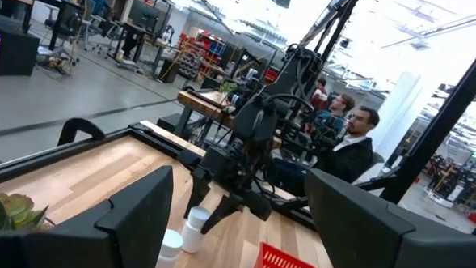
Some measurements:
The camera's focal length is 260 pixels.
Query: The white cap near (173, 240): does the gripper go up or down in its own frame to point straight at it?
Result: down
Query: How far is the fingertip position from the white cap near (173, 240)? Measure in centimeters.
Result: 28.9 centimeters
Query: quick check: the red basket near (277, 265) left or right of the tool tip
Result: right
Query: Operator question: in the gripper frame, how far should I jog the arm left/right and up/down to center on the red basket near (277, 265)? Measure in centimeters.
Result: 9.1 centimeters to the right; 31.4 centimeters down
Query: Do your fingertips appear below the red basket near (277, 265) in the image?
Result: no
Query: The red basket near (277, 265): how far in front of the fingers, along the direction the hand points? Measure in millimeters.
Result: 255 millimeters
